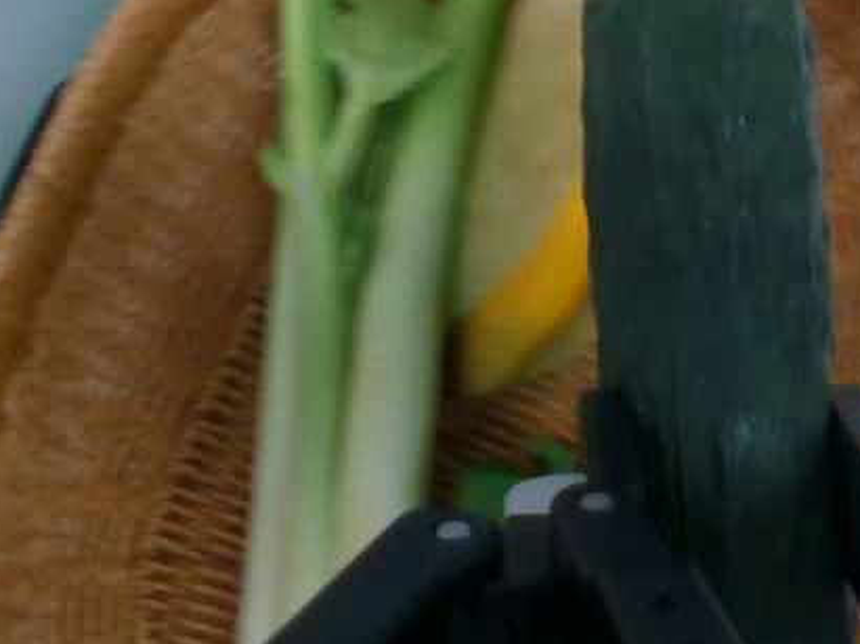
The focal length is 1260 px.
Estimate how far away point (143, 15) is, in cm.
36.7
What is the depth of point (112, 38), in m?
0.365
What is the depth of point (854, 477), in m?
0.163
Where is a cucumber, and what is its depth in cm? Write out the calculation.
Position in the image: (705, 231)
Edge pixels: (592, 244), (824, 229)
Size in the image = √((824 − 592)² + (244 − 229)²) = 232 px
True size ≈ 3.1 cm
Depth = focal length × true size ÷ size in the image = 1260 × 3.1 ÷ 232 = 16.8 cm
